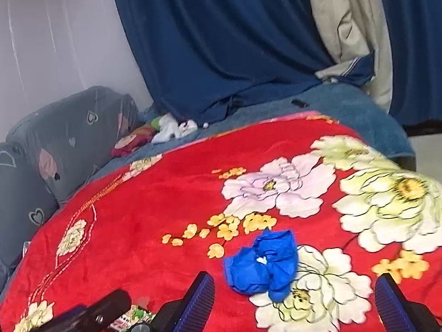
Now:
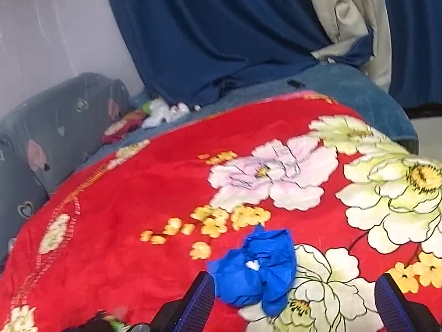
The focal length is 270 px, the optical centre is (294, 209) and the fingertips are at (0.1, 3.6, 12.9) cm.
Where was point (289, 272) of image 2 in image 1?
[292, 266]
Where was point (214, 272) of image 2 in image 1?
[229, 266]
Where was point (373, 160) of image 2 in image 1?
[366, 174]
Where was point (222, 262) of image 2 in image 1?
[236, 258]
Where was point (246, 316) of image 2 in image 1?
[255, 302]
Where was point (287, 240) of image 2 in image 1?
[291, 240]
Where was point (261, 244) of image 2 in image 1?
[269, 243]
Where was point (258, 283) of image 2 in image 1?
[266, 274]
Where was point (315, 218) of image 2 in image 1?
[314, 224]
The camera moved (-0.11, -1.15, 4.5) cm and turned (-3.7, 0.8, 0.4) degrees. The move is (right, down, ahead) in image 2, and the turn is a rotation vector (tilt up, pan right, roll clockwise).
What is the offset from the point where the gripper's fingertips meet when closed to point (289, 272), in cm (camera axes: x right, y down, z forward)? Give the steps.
In image 1: (292, 266)
Lens distortion: small
With the camera's turn undone = (292, 266) rotated by (3.7, -0.8, -0.4) degrees = (289, 248)
Disparity in y = 248 - 272 = -24 px
Pixels from centre = 248 - 209 = 39 px
Depth = (focal length · move down - pixels from centre · move ahead) / disparity = (270 · (-1.15) - 39 · 4.5) / (-24) = (-310.5 - 175.5) / (-24) = -486 / (-24) = 20.2 cm
Right of the camera ≈ -0.4 cm
Down from the camera ≈ 4.9 cm
From the fingertips = (right, down, depth) - fingertips = (-0.4, 4.9, 20.2) - (0.1, 3.6, 12.9) = (-0.5, 1.3, 7.3) cm
Between the fingers? no
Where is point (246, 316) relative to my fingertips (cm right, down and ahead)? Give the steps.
In image 1: (255, 302)
Lens distortion: small
With the camera's turn undone = (255, 302) rotated by (3.7, -0.8, -0.4) degrees = (253, 283)
Disparity in y = 283 - 316 = -33 px
Pixels from centre = 283 - 209 = 74 px
Depth = (focal length · move down - pixels from centre · move ahead) / disparity = (270 · (-1.15) - 74 · 4.5) / (-33) = (-310.5 - 333) / (-33) = -643.5 / (-33) = 19.5 cm
Right of the camera ≈ -3.8 cm
Down from the camera ≈ 8.3 cm
From the fingertips = (right, down, depth) - fingertips = (-3.8, 8.3, 19.5) - (0.1, 3.6, 12.9) = (-3.9, 4.7, 6.6) cm
Between the fingers? no
